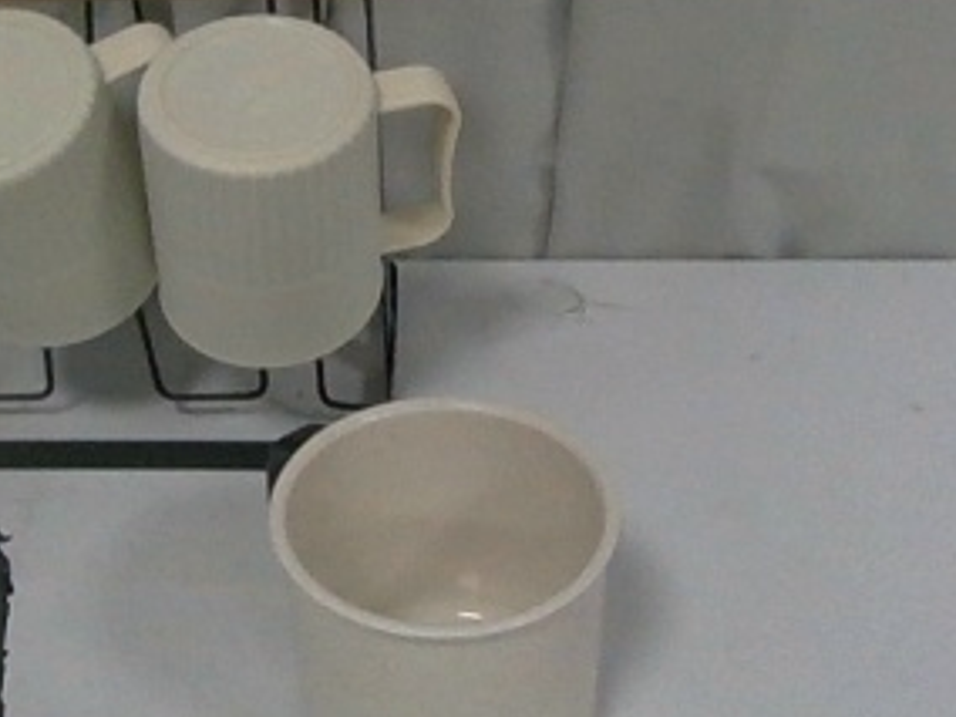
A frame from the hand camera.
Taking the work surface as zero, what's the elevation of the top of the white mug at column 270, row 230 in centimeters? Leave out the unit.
16.8
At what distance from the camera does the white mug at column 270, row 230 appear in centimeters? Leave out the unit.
42.0
